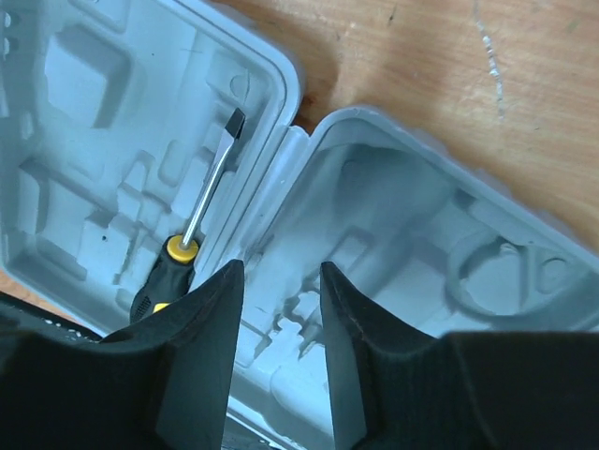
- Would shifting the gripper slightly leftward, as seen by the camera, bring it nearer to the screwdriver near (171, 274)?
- Yes
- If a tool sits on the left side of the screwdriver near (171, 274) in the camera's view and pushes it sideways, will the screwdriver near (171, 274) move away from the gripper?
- No
